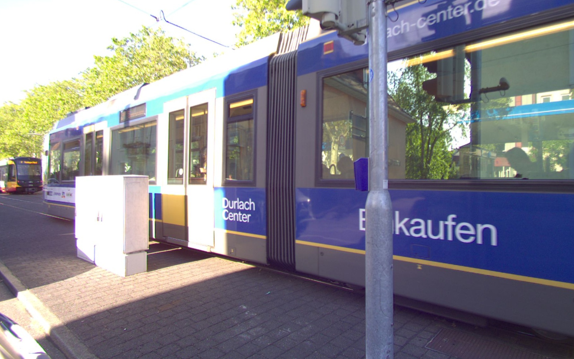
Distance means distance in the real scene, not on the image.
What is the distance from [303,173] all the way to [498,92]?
6.80 ft

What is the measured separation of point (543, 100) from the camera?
238 cm

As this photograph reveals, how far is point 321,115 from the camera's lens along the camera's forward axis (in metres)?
6.41

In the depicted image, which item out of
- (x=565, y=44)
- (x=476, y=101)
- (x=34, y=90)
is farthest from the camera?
(x=34, y=90)

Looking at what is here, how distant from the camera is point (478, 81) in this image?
2623 millimetres

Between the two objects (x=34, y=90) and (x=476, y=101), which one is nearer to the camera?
(x=476, y=101)

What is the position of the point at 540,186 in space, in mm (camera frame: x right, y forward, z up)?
(1803, 2381, -45)

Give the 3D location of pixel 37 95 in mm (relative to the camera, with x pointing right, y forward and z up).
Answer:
(-38115, 51137, 12461)

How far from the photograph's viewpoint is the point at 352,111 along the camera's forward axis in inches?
235

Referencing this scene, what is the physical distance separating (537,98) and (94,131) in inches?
343

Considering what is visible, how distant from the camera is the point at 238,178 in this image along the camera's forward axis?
4578mm

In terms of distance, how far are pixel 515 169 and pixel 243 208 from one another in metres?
3.07

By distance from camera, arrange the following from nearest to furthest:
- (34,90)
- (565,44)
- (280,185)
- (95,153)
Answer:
(565,44) < (280,185) < (95,153) < (34,90)

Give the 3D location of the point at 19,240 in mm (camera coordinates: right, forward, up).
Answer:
(-6323, 7998, -1391)

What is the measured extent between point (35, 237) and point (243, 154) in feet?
22.3

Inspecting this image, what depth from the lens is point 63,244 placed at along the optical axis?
7158 millimetres

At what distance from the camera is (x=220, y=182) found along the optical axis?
4.95m

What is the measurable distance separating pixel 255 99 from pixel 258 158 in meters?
0.77

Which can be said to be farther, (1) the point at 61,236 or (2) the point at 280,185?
(1) the point at 61,236

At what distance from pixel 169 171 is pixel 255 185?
6.98 feet

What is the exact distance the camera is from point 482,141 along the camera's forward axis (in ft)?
8.70

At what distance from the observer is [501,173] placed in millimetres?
2677

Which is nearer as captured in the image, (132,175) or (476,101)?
(476,101)
